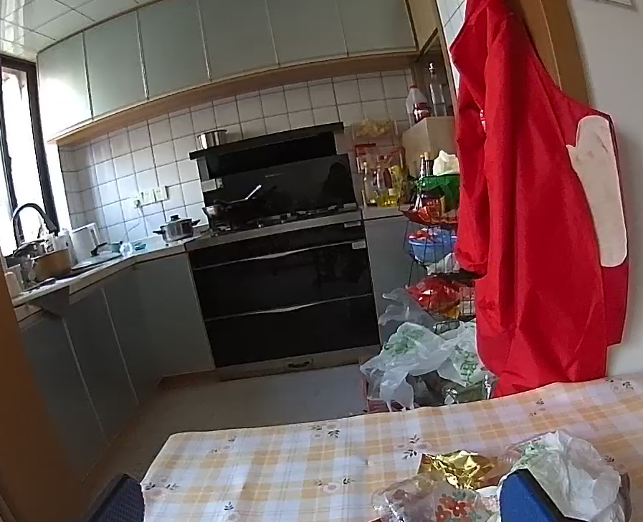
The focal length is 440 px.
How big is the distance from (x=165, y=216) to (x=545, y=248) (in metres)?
2.423

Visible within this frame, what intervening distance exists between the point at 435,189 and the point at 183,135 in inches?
68.73

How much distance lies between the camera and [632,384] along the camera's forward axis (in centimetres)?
73.0

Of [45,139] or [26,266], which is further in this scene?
[45,139]

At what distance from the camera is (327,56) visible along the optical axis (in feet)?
7.291

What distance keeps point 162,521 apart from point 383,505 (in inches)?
14.66

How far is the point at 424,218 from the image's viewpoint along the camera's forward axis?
156.2 cm

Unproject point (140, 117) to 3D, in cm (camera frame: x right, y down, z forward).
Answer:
(-110.2, -94.1, 250.0)

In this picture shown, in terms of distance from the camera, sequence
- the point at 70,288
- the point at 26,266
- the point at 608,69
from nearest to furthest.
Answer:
the point at 608,69 < the point at 70,288 < the point at 26,266

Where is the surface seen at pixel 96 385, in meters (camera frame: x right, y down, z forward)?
(-0.943, 0.484, 1.614)

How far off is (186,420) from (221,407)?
0.608 ft

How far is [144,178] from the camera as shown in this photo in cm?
267.7

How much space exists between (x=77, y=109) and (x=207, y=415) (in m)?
1.967

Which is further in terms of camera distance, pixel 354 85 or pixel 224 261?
pixel 354 85

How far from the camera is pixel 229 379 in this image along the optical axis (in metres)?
2.265

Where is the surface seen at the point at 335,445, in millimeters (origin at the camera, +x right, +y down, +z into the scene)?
(27, 331, 746)

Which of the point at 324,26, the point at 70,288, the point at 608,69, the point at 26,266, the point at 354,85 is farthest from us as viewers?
the point at 354,85

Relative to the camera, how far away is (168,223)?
253.1cm

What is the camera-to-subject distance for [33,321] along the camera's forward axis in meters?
1.283

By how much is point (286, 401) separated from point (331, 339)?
437mm

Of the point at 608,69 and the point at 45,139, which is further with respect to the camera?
the point at 45,139

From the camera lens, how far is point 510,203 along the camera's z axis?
750 millimetres

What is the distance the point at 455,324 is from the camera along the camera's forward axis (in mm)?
1560
